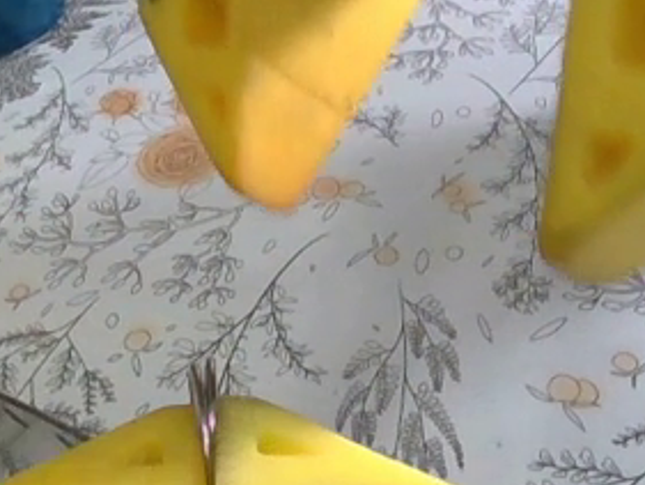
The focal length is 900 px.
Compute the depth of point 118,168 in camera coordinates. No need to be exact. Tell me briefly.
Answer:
Point 118,168 sits about 368 mm away.
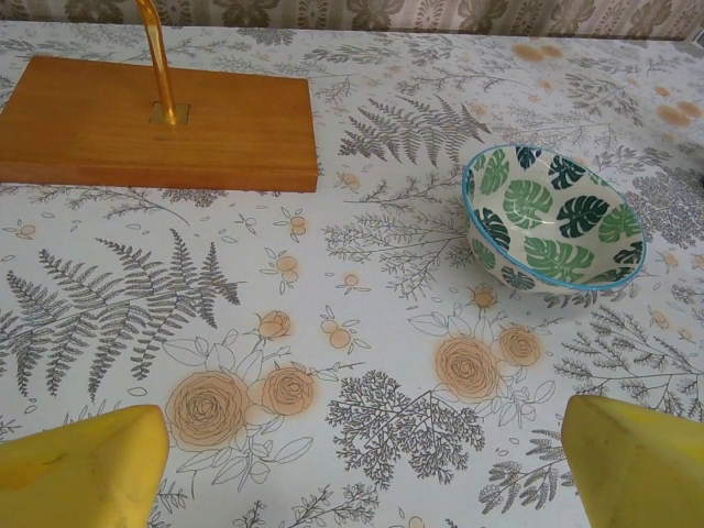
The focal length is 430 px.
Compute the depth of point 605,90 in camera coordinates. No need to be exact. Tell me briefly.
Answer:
Point 605,90 sits about 499 mm away.
